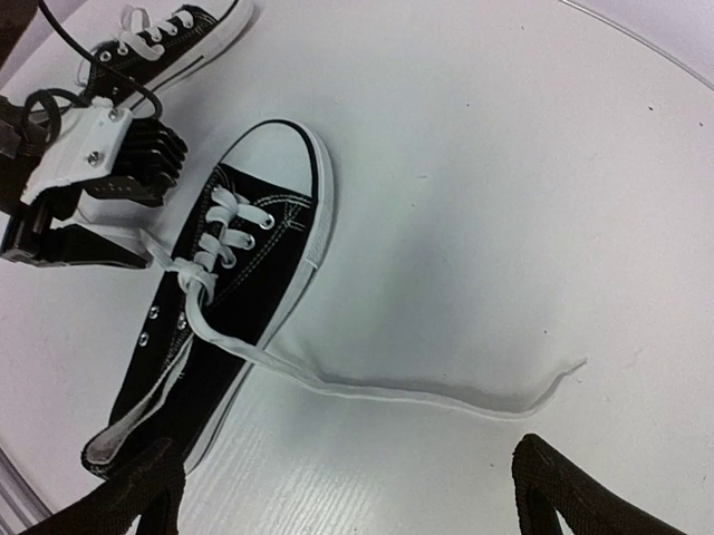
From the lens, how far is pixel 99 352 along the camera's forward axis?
237 millimetres

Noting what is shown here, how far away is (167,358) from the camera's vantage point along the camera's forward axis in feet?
0.608

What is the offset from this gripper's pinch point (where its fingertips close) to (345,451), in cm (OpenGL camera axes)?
(-0.4, -5.8, -11.6)

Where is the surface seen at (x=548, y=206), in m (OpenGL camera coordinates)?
(0.144, 0.044, -0.251)

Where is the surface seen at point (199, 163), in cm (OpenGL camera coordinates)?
(-11.8, 8.3, -28.1)

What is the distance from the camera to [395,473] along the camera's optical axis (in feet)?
0.669

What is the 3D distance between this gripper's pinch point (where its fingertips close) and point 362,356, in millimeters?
134

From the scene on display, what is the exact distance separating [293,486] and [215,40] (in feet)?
1.216

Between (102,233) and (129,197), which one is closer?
(129,197)

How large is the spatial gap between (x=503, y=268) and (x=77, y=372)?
0.316 m

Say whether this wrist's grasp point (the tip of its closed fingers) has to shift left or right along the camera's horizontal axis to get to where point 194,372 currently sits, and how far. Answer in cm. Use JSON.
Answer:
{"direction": "left", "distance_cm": 8.6}

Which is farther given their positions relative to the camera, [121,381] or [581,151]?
[581,151]

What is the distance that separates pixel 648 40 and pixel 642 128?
189mm

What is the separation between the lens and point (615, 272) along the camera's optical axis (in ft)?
0.760

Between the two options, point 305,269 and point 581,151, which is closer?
point 305,269

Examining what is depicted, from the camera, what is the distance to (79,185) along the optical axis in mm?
169

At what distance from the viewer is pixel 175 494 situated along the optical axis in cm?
8.7

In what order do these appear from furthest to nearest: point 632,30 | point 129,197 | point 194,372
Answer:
point 632,30
point 194,372
point 129,197

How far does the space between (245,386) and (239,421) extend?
23 millimetres

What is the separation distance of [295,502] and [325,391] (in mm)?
73

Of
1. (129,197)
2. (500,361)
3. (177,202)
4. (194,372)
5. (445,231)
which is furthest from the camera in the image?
(177,202)

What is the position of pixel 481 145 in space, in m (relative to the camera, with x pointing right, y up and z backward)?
(0.100, 0.093, -0.270)

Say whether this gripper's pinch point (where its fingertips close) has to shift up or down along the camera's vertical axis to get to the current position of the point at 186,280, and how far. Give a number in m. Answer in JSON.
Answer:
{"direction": "up", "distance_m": 0.045}

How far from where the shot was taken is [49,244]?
0.591 feet

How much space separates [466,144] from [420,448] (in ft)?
0.704

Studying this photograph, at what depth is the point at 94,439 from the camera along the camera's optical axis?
159mm

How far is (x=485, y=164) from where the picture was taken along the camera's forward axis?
0.867 ft
